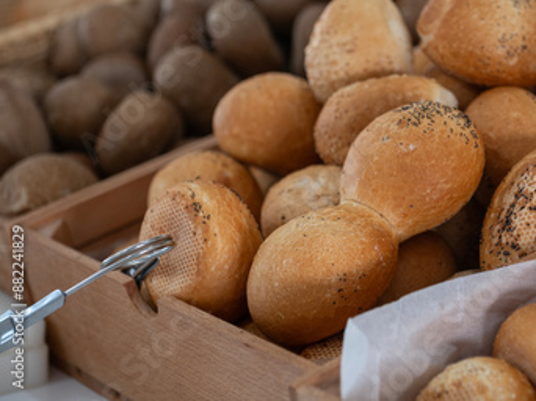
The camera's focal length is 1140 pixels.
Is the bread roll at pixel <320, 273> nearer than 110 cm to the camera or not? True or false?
True.
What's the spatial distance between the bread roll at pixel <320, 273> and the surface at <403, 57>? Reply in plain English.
The Euclidean distance from the bread roll at pixel <320, 273> to the surface at <403, 57> measures 19.1 cm.
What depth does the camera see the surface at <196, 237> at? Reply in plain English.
The image puts the surface at <196, 237> at a depth of 61.7 cm.
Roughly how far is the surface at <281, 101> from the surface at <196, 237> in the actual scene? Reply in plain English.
The segment joining the surface at <281, 101> and the surface at <196, 237> has a length of 14.2 cm.
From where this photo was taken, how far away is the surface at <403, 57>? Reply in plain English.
The camera depth at the surface at <403, 57> is 71.7 cm.
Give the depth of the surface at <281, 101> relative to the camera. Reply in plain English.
The camera is separated from the surface at <281, 101> by 73.1 cm.
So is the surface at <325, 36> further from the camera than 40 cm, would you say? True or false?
True.
